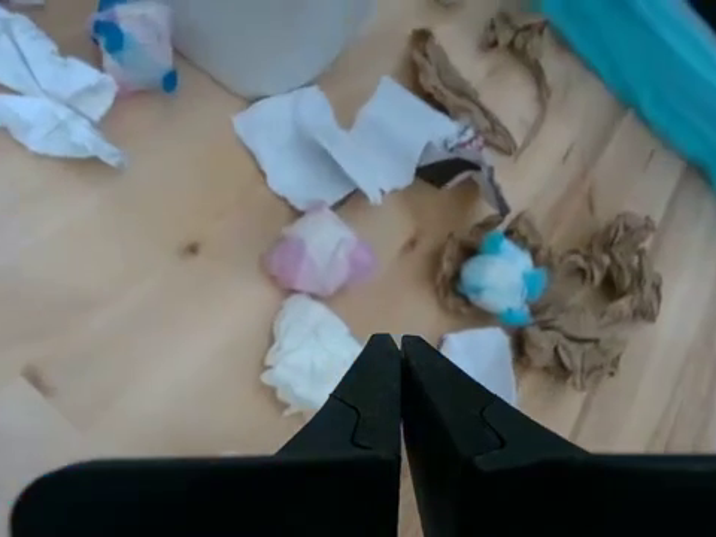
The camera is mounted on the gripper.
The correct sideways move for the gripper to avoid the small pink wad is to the right.
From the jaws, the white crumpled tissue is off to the left as seen in the photo.
